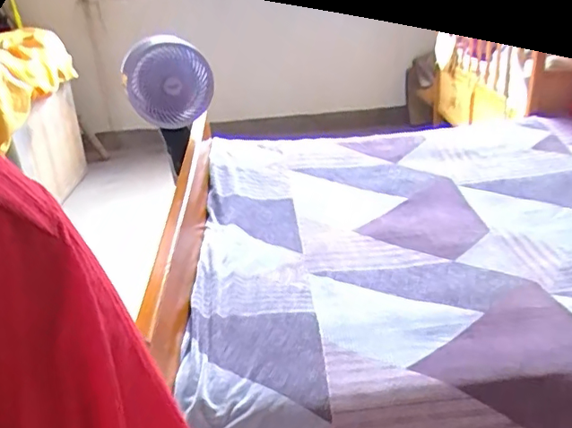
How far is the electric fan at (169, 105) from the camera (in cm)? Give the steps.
Opposite edges: (122, 60), (183, 161)
Physical size ≈ 33.6 cm
Apparent size = sqrt((183 - 122)^2 + (161 - 60)^2) = 118 px
Focal length ≈ 540 px
Distance = focal length * physical size / apparent size = 540 * 33.6 / 118 = 153.8 cm
